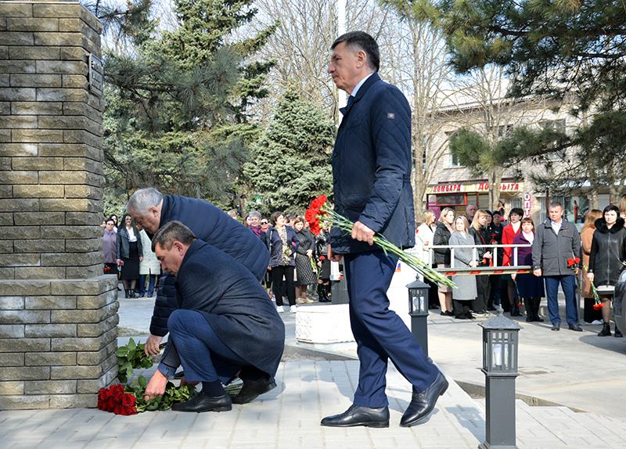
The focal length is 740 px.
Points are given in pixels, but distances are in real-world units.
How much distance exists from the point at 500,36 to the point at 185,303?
9349 millimetres

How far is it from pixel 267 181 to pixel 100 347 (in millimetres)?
22162

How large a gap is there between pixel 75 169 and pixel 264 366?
6.31 feet

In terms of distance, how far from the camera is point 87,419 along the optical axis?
4.86 meters

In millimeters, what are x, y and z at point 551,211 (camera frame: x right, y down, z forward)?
(3812, -207, 11797)

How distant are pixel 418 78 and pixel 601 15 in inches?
984

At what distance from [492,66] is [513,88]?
0.57 meters

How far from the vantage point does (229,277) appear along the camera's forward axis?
5051 mm

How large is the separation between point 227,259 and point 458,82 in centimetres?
3243

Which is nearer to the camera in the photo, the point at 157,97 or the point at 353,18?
the point at 157,97

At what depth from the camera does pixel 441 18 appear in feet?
41.0

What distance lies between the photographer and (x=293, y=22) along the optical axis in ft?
117

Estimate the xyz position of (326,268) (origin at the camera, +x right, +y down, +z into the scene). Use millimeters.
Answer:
(293, 946, 15781)

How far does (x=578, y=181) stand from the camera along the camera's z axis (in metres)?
14.1

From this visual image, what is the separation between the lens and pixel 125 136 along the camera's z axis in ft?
43.3

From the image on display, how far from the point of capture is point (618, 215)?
10953mm

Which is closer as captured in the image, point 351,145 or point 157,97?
point 351,145

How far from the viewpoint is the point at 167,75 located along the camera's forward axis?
38.2 ft

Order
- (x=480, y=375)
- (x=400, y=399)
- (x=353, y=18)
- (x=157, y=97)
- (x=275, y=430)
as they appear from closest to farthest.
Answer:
(x=275, y=430) < (x=400, y=399) < (x=480, y=375) < (x=157, y=97) < (x=353, y=18)

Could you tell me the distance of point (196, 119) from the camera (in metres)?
12.3

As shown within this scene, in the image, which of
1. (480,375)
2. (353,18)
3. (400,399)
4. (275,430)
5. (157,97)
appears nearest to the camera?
(275,430)

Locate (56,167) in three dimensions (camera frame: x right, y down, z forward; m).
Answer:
(-1.81, -0.40, 5.20)

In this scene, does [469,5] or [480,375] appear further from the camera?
[469,5]
